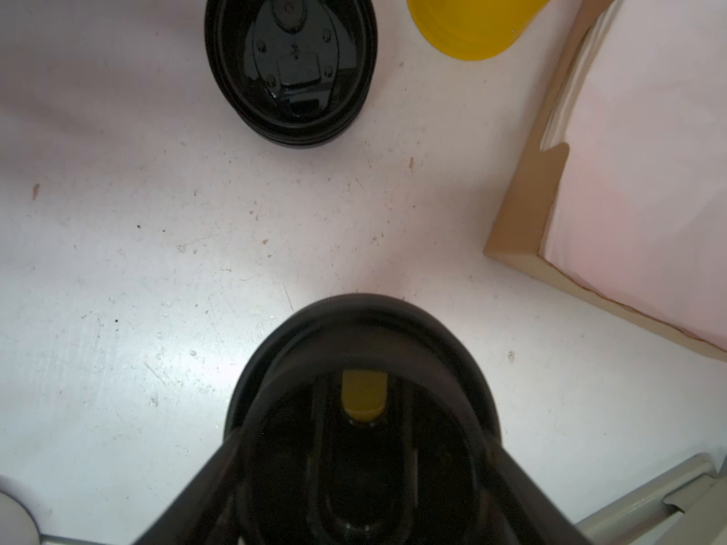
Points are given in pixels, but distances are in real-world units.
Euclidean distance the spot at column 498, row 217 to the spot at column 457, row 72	100 mm
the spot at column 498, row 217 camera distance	222 mm
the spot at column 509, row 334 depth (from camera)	233 mm
